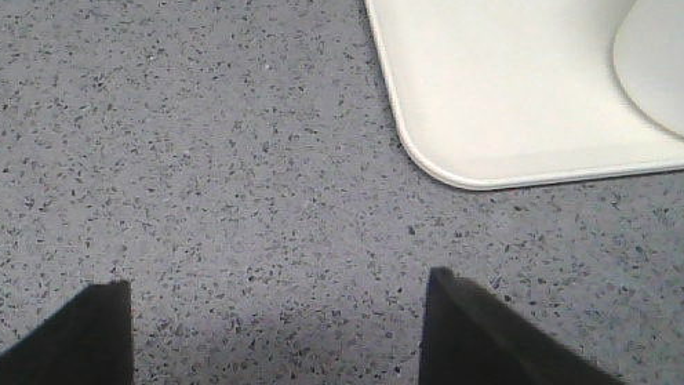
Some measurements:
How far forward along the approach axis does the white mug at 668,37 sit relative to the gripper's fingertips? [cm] 19.5 cm
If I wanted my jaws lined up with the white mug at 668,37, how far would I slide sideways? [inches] right 6.7 in
